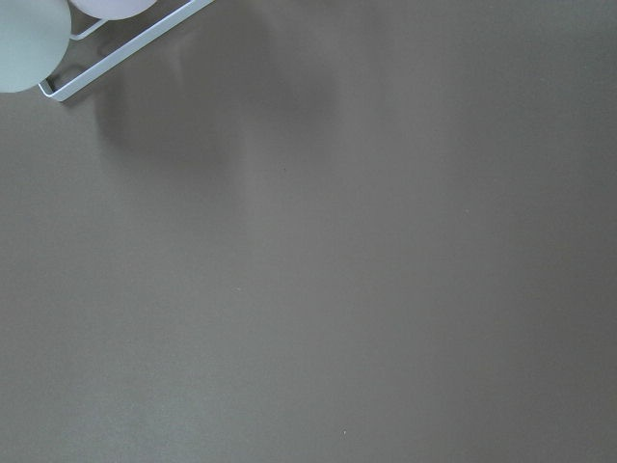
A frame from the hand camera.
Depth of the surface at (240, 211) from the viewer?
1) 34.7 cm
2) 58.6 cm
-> 1)
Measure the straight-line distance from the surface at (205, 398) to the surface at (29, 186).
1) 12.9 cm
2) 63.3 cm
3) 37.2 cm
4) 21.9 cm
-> 4)
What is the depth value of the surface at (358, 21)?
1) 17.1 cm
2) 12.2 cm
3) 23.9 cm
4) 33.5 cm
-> 4)
